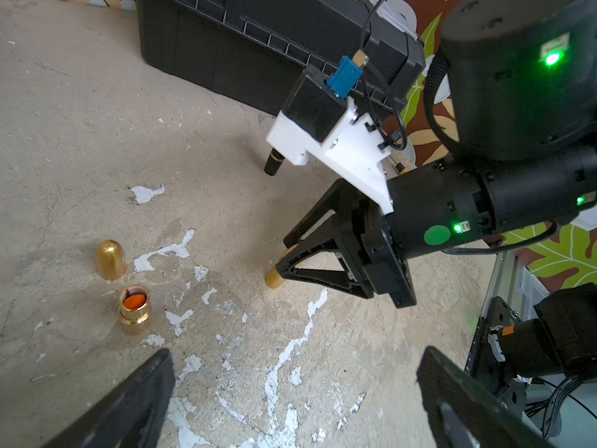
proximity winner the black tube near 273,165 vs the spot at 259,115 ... black tube near 273,165
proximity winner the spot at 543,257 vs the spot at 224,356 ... spot at 224,356
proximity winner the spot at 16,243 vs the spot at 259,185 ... spot at 16,243
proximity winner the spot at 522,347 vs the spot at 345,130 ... spot at 345,130
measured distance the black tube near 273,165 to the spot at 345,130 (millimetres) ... 198
